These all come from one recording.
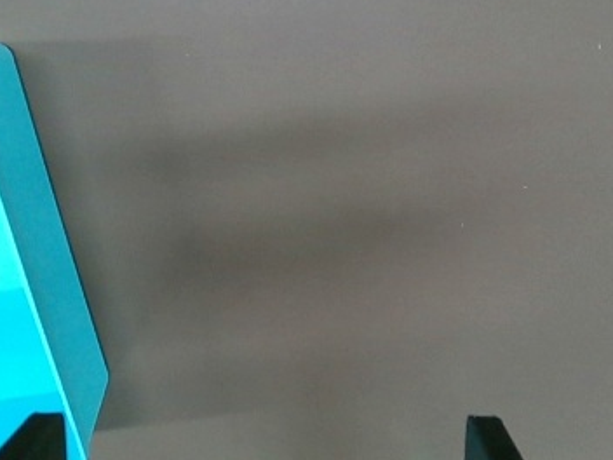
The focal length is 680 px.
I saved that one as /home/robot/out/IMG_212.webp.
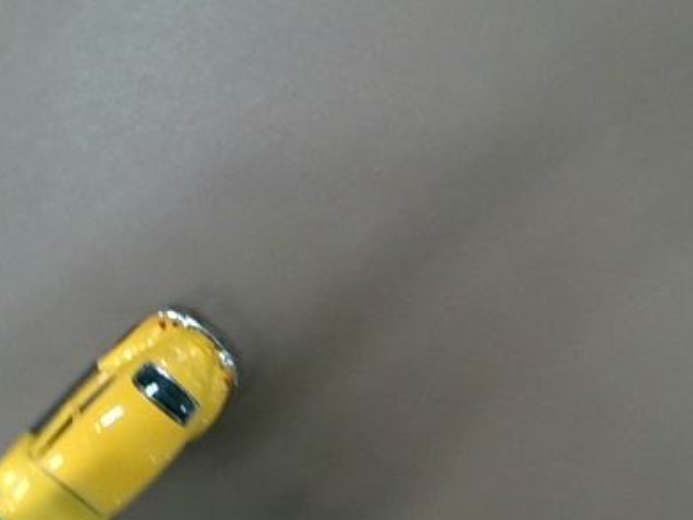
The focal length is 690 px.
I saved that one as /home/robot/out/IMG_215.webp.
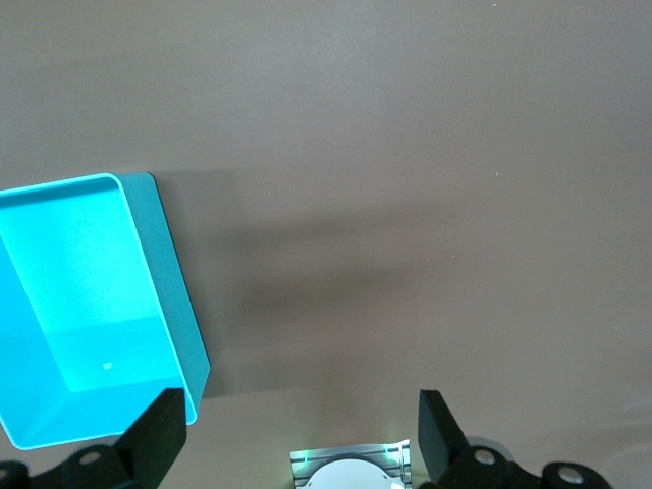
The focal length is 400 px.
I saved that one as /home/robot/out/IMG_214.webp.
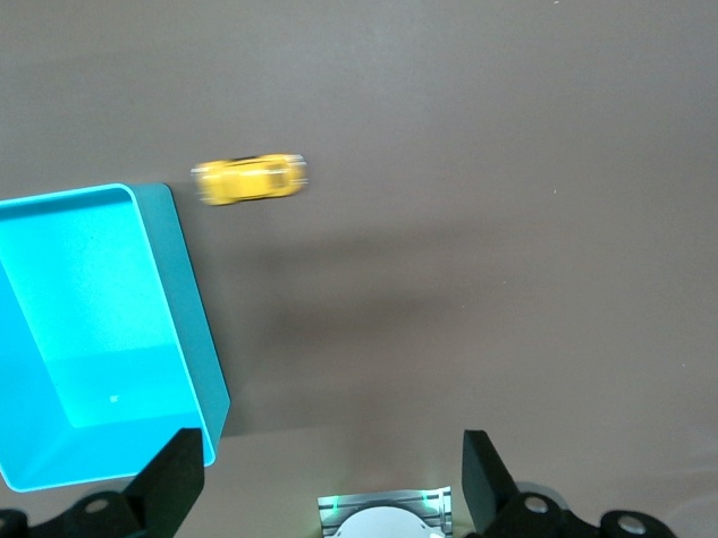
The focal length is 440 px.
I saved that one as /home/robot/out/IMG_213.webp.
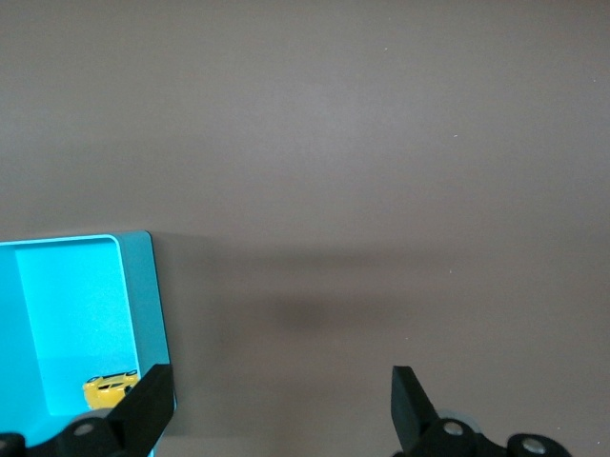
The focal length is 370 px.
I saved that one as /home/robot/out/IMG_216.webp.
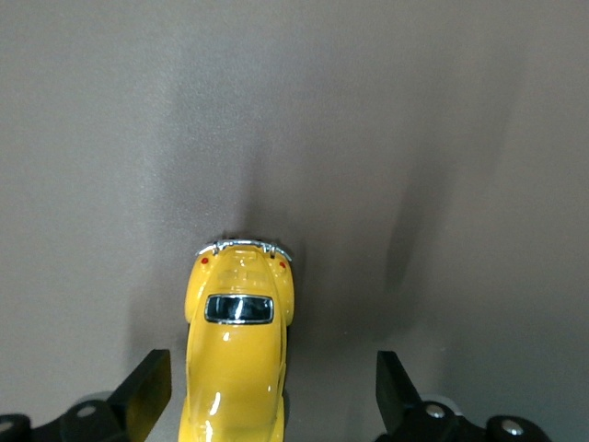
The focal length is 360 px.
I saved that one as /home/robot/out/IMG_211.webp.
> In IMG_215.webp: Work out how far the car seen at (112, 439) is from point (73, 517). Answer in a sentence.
The car seen at (112, 439) and point (73, 517) sit about 3.4 cm from each other.
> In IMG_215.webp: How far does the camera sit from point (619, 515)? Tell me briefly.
The depth of point (619, 515) is 31.4 cm.
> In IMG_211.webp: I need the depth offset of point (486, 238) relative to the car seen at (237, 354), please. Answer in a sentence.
Measured from the camera, point (486, 238) sits behind the car seen at (237, 354) by 4.4 cm.
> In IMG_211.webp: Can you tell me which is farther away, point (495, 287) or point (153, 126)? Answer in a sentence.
Between point (495, 287) and point (153, 126), the one lying at greater depth is point (495, 287).
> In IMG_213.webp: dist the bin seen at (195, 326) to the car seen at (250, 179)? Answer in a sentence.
The bin seen at (195, 326) and the car seen at (250, 179) are 17.8 cm apart.
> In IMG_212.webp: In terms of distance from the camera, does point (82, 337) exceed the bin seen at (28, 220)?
yes
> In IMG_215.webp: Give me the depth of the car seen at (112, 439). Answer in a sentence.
In camera coordinates, the car seen at (112, 439) has a depth of 22.4 cm.
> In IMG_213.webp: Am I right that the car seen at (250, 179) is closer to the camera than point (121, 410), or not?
yes
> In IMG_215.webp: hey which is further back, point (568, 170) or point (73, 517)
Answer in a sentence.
Comparing point (73, 517) and point (568, 170), the more distant object is point (568, 170).
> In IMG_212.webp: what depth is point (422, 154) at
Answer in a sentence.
As far as I can tell, point (422, 154) is 52.9 cm from the camera.
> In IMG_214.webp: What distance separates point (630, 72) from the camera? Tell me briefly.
The range from the camera to point (630, 72) is 47.5 cm.
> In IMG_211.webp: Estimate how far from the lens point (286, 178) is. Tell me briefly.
From the lens, point (286, 178) is about 15.8 cm away.
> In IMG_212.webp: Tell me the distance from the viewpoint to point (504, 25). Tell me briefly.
Point (504, 25) is at a depth of 49.2 cm.
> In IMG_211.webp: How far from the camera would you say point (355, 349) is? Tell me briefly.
The distance from the camera to point (355, 349) is 17.4 cm.
